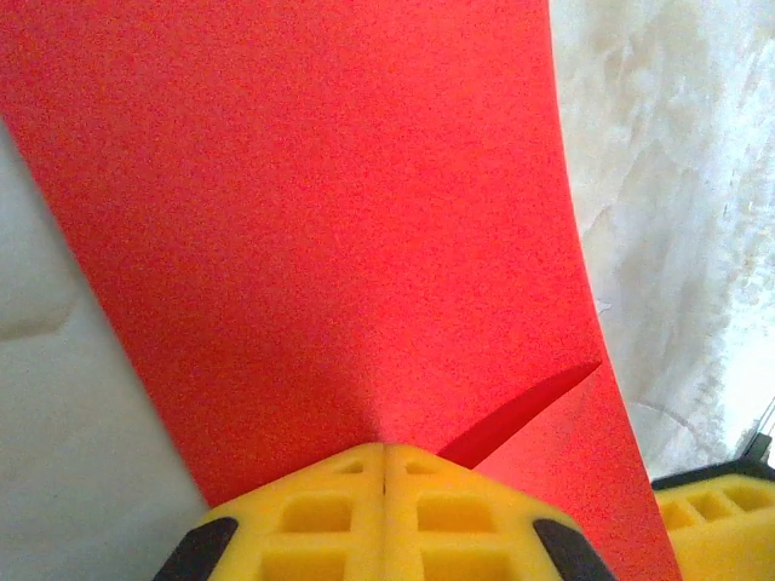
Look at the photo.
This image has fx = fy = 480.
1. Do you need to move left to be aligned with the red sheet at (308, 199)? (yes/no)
Yes
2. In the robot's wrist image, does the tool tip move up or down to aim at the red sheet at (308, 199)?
Move the hand up.
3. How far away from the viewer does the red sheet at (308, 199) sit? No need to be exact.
About 7 cm.
